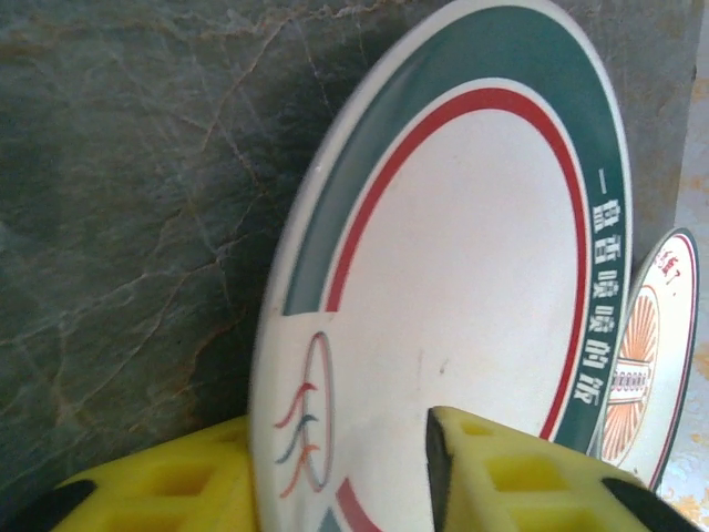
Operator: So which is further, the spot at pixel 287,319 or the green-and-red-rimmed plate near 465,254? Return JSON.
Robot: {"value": "green-and-red-rimmed plate near 465,254"}
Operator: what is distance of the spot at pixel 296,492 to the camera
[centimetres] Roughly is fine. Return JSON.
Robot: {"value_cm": 8}
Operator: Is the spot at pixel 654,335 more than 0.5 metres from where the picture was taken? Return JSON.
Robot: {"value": false}
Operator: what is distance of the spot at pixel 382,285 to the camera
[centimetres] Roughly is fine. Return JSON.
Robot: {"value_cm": 10}
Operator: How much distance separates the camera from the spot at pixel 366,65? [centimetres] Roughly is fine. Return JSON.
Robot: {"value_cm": 10}
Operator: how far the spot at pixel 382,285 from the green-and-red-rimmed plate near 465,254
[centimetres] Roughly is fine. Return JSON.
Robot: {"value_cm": 3}
